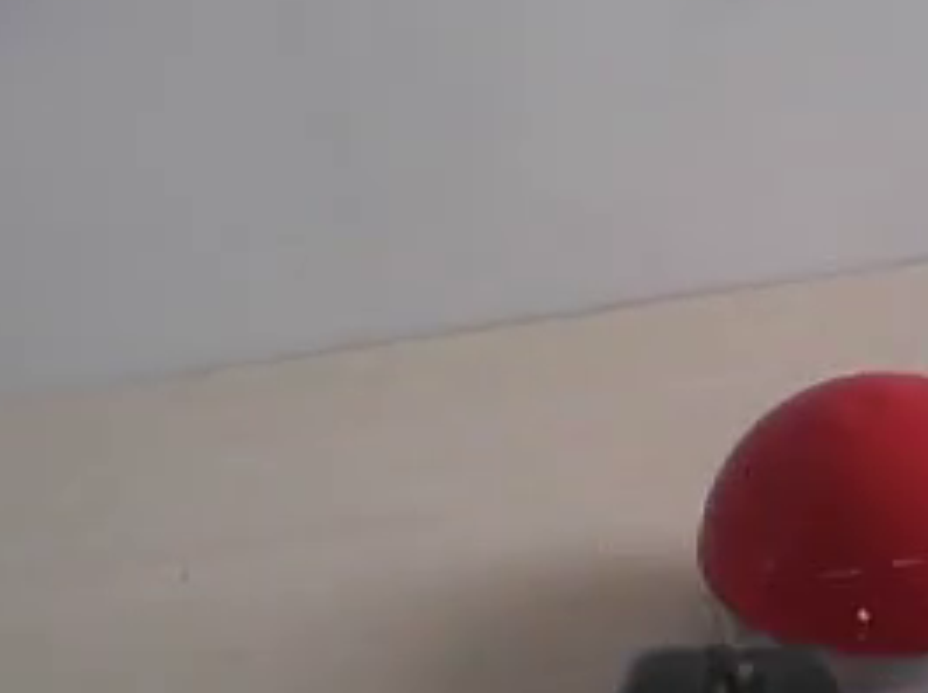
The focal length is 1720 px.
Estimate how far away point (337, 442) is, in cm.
55.4
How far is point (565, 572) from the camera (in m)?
0.489
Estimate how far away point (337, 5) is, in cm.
51.9
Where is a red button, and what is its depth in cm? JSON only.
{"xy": [884, 516], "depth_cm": 40.3}
